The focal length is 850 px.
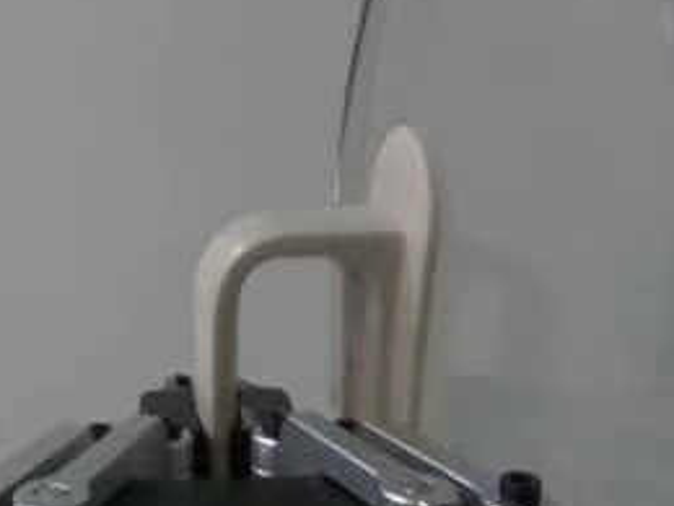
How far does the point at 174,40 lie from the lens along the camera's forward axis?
0.507 metres

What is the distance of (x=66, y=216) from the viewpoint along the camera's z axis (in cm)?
52.7

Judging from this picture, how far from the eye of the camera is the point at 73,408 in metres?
0.554

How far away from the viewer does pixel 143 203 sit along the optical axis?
52.7cm

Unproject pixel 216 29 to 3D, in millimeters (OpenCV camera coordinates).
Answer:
(-73, -135, 506)

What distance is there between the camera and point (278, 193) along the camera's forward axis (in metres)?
0.530

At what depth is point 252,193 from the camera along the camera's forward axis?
1.735 feet

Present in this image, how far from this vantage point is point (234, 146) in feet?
1.713

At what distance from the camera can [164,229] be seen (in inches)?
20.90

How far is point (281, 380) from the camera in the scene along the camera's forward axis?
1.843 feet
